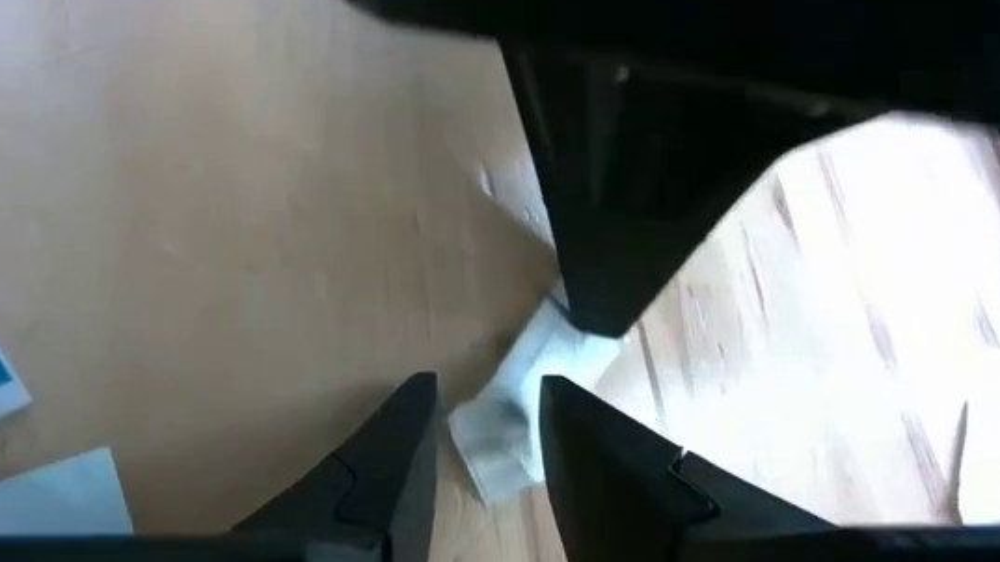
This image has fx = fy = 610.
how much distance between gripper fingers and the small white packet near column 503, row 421 roughly 0.2 inches
